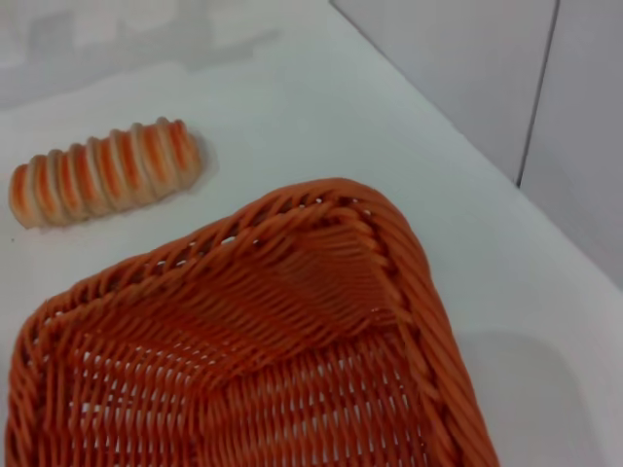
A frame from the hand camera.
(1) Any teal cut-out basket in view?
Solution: No
(2) What's the range from the camera to the basket at (253, 360), in inches? No need to be exact. Digits only. Not visible? Then just say 'absent'.
Solution: 14
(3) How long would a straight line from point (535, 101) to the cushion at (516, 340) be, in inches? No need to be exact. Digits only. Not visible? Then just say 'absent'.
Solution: absent
